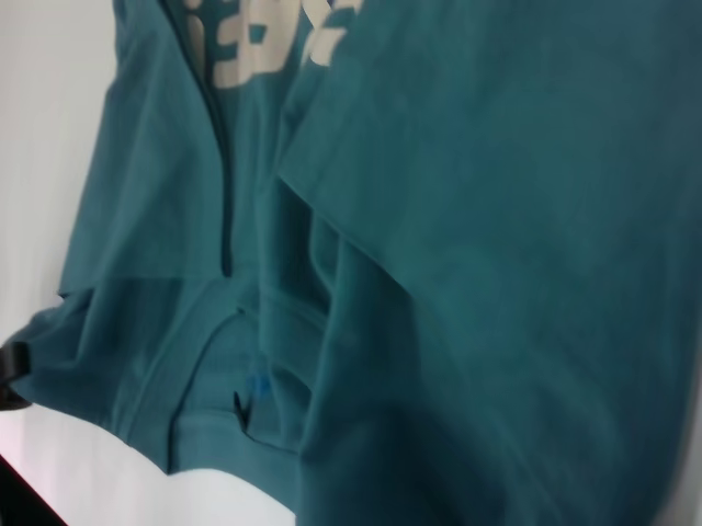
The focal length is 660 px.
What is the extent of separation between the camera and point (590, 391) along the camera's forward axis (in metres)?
0.19

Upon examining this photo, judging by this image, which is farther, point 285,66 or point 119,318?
point 119,318

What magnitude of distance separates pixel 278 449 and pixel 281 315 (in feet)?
0.21

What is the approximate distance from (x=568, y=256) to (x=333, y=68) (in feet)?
0.38

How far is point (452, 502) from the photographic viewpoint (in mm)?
225

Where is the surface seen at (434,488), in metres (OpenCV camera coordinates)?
(0.026, 0.076, 0.227)

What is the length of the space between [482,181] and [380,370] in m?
0.08

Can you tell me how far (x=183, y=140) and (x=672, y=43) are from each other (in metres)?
0.24

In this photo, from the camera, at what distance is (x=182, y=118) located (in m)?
0.35

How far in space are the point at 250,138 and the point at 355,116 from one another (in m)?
0.09

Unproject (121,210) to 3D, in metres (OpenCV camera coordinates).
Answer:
(-0.132, -0.031, 0.374)

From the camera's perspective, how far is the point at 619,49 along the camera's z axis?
184mm

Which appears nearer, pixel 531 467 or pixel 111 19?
pixel 531 467

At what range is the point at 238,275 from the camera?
323 mm

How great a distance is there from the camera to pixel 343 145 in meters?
0.25

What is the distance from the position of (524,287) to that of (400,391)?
0.07m

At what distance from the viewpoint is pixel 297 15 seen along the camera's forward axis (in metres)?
0.29

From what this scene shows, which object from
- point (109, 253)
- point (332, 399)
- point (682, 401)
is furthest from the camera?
point (109, 253)

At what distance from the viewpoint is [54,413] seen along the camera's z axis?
0.54 metres

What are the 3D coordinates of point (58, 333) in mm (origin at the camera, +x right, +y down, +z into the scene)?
(-183, 42, 412)

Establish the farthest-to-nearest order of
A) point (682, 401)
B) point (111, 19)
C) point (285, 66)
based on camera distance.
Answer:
point (111, 19) > point (285, 66) > point (682, 401)

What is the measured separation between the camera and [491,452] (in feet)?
0.71
